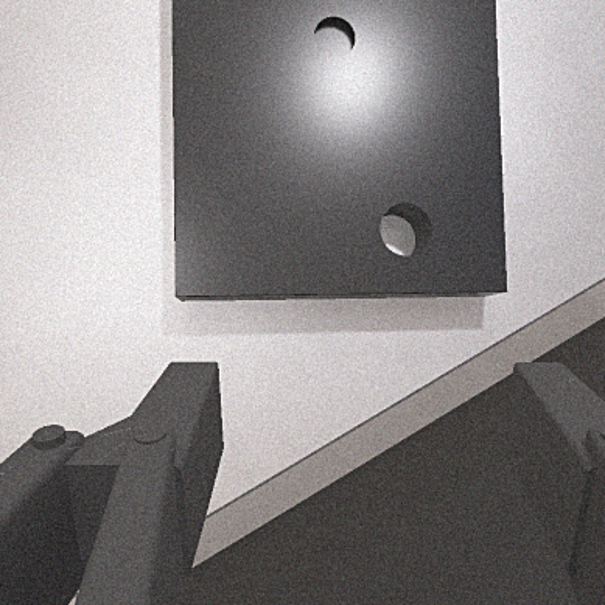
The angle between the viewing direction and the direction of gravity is 7°.
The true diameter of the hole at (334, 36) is 2 centimeters.
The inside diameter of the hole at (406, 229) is 3 centimeters.
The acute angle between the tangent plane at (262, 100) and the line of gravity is 90°.
